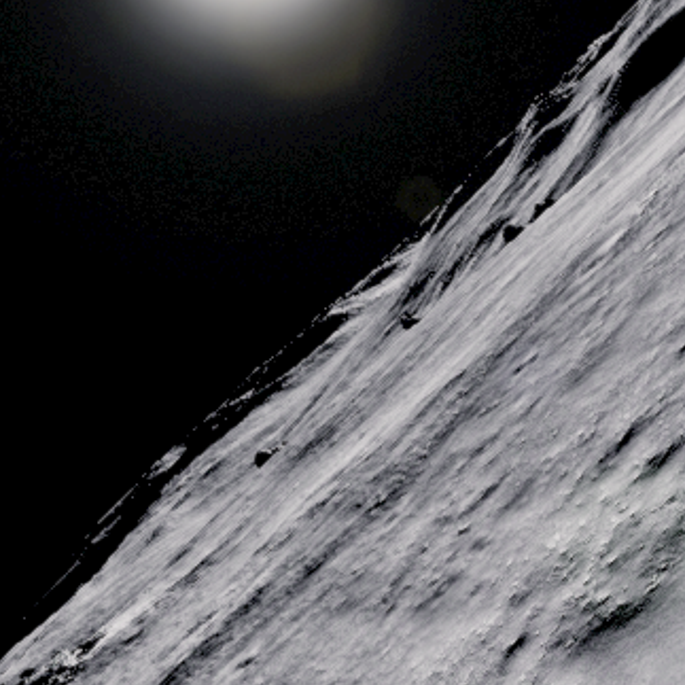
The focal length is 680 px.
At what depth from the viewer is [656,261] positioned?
11.7 m

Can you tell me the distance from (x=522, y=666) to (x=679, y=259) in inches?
288

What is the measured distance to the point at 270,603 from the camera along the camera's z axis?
18.3 metres

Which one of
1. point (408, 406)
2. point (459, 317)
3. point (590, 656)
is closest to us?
point (590, 656)

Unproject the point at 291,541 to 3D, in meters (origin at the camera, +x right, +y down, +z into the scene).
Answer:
(-1.37, 6.24, 23.11)

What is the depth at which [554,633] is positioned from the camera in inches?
243

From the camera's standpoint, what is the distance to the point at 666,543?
5.59 m

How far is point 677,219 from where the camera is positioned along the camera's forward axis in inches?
491

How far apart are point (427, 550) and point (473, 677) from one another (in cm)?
421

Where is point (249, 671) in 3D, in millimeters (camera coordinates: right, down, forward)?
(-1638, 6374, 14665)

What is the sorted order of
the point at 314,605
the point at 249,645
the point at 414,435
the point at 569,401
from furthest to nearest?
1. the point at 414,435
2. the point at 249,645
3. the point at 314,605
4. the point at 569,401

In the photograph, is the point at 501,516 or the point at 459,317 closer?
the point at 501,516

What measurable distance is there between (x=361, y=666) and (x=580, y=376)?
5297 mm

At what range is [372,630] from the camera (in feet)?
34.4

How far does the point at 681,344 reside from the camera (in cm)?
812

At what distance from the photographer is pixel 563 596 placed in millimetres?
6478

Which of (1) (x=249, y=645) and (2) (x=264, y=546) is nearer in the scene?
(1) (x=249, y=645)

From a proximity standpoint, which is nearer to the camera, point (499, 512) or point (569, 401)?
point (499, 512)

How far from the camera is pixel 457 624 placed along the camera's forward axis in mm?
8126

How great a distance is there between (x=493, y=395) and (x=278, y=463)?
36657 millimetres

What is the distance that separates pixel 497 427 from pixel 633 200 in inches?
360

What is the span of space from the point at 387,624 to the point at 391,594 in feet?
2.77

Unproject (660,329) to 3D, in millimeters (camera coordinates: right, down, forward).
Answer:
(4594, -174, 9148)
